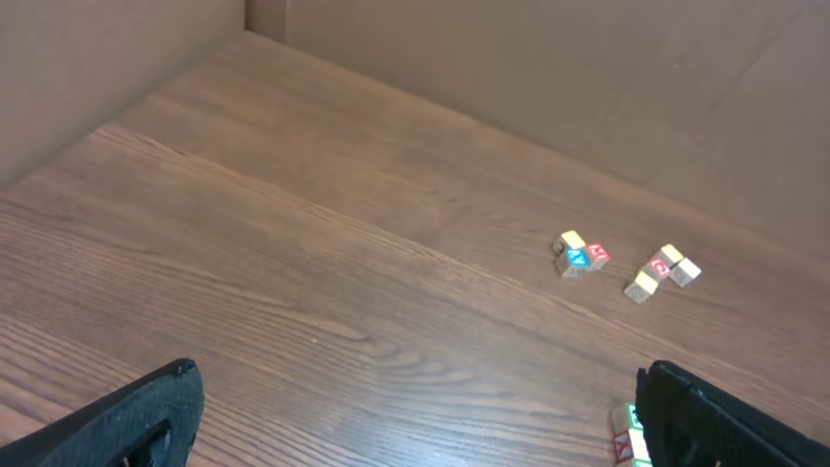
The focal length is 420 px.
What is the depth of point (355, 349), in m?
0.471
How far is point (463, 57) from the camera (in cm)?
79.2
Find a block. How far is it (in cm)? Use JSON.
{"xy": [641, 289], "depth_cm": 61.6}
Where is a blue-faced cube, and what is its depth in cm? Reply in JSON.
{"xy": [572, 261], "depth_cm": 61.1}
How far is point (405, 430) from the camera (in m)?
0.430
